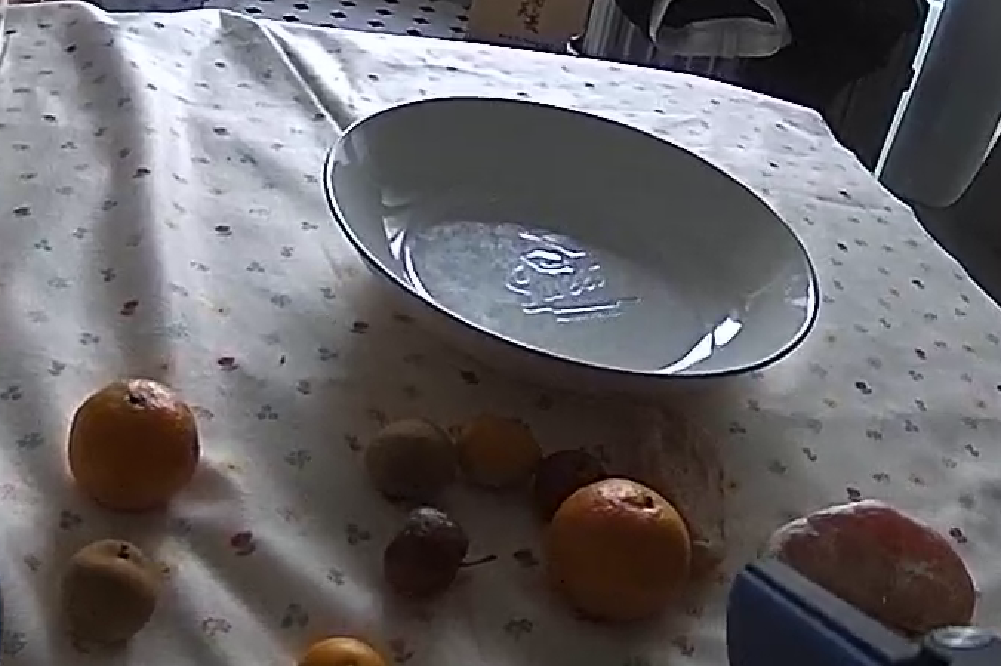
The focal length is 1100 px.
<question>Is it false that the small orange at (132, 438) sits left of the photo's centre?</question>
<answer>no</answer>
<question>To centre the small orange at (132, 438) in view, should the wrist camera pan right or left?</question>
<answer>left</answer>
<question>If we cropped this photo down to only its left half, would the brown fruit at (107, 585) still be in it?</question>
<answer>yes</answer>
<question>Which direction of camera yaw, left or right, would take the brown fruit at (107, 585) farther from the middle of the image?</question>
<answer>right</answer>
